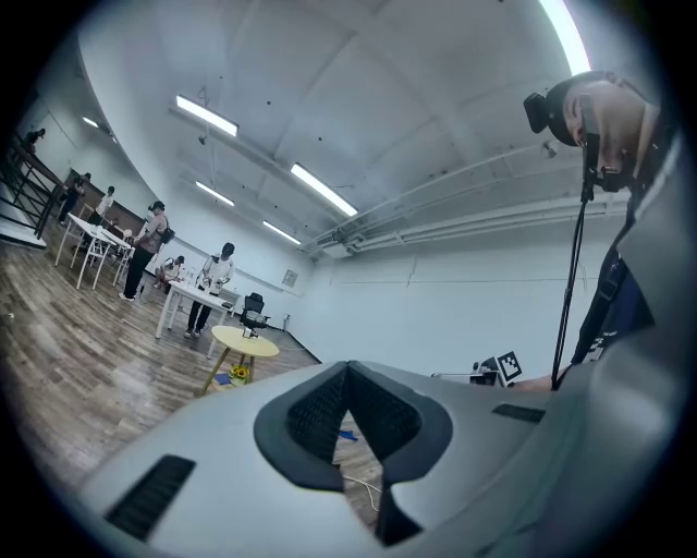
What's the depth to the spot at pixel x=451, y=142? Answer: 1.85 m
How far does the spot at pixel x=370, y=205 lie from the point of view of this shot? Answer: 3.68 m
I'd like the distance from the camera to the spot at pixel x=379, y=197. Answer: 3.39 m
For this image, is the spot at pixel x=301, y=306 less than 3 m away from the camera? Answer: no
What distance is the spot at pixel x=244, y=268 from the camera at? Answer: 5.27 m
